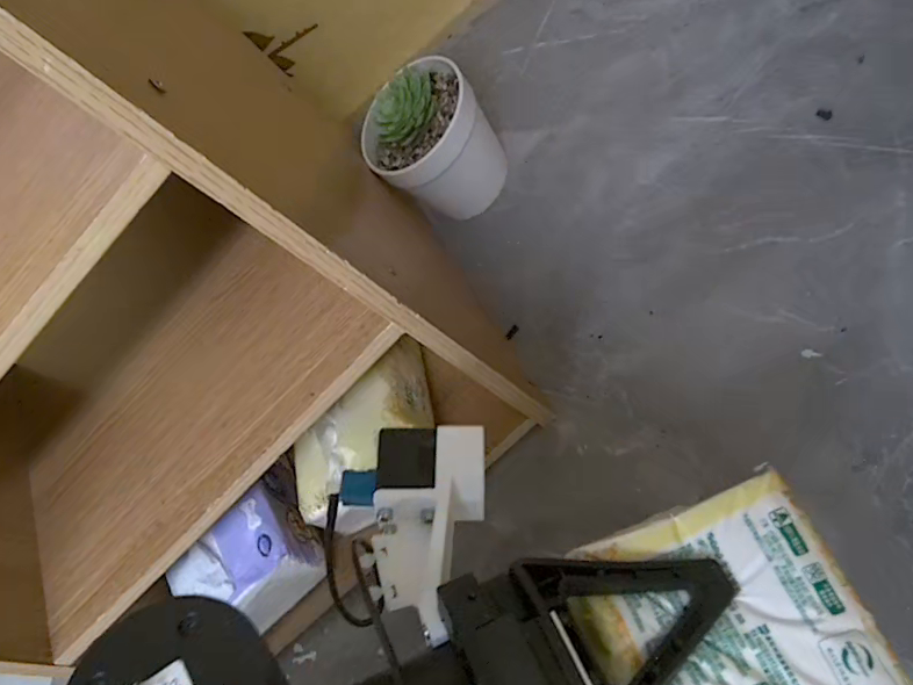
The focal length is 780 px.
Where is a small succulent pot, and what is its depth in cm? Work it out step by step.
Position in the image: (431, 145)
Endpoints: (389, 80), (478, 213)
Size in pixels = √((478 − 389)² + (213 − 80)²) = 160 px
True size ≈ 11.3 cm
Distance = focal length × true size ÷ size in pixels = 780 × 11.3 ÷ 160 = 55.1 cm
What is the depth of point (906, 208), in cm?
44.6
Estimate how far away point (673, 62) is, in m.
0.564
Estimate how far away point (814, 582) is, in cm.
30.8
